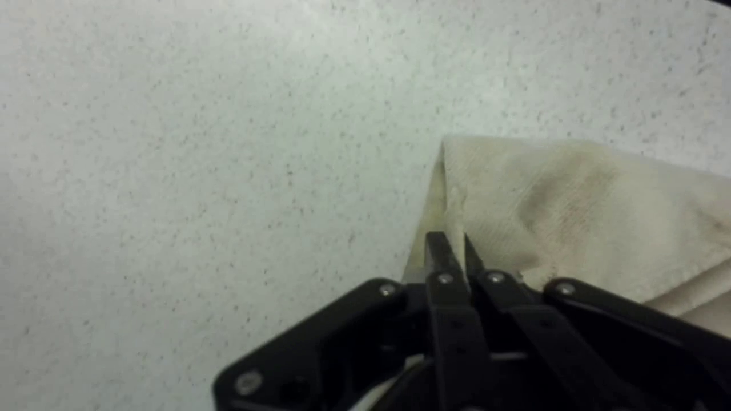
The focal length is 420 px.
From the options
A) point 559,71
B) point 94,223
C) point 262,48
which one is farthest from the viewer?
point 94,223

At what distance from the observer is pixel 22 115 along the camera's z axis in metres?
0.265

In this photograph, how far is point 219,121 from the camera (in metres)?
0.241

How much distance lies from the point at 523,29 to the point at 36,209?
30.5 cm

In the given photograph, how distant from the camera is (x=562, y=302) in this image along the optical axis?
0.378 feet

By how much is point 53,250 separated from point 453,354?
27.5 cm

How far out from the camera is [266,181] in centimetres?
23.5

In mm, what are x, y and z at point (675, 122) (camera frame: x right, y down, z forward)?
(141, -38, 192)

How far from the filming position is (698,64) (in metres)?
0.190

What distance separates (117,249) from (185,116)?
0.091m

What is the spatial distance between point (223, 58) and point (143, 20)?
0.188 ft

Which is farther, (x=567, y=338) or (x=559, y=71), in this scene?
(x=559, y=71)

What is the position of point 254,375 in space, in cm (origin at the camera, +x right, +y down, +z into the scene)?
(-2.4, 3.6, 8.8)

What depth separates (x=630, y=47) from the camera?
0.196 m

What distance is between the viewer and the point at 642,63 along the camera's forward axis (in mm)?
195

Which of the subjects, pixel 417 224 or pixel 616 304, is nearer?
pixel 616 304

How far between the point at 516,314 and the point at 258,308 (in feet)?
0.550

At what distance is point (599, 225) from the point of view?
0.608 feet

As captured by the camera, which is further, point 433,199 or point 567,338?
point 433,199

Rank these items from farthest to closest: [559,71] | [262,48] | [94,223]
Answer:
1. [94,223]
2. [262,48]
3. [559,71]

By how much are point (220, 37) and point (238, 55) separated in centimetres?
1.6

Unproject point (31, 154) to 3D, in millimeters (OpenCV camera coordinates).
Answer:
(-211, -33, 264)

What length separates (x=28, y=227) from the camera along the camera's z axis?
265mm
